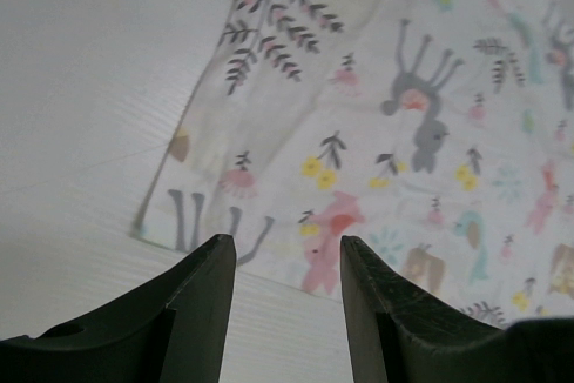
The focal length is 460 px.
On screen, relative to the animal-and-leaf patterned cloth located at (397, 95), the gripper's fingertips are lower.
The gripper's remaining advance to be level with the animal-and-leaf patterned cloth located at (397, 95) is 7.6 inches.
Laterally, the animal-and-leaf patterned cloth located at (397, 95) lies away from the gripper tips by 3.1 inches right.
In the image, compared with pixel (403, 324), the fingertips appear higher.
